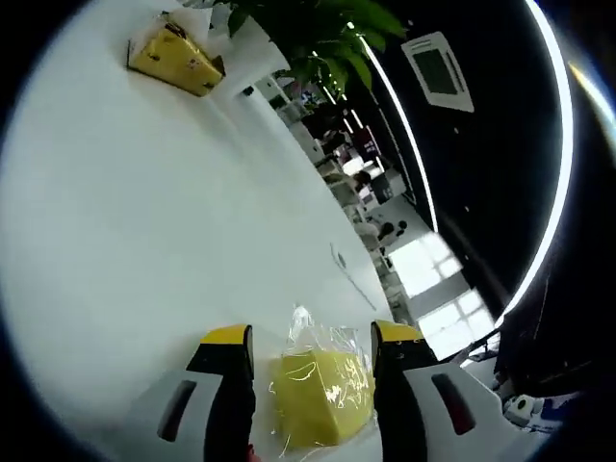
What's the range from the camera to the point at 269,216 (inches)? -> 9.4
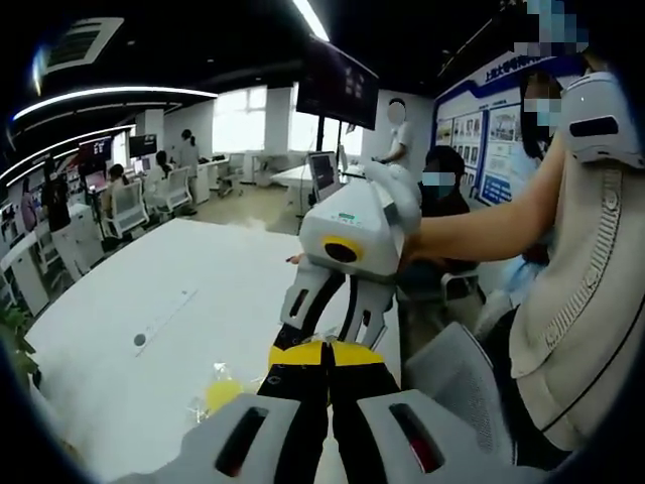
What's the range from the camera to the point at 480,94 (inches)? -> 62.3
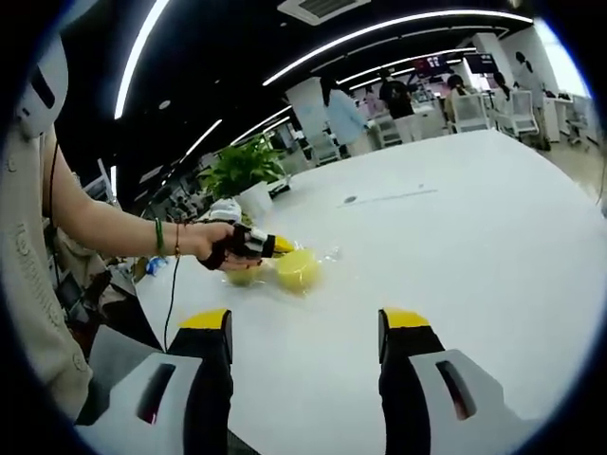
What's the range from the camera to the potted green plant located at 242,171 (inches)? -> 29.8
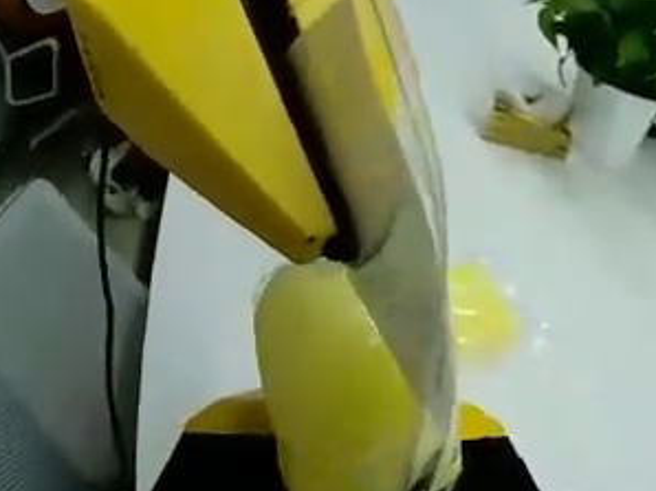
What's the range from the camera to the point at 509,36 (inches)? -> 39.9
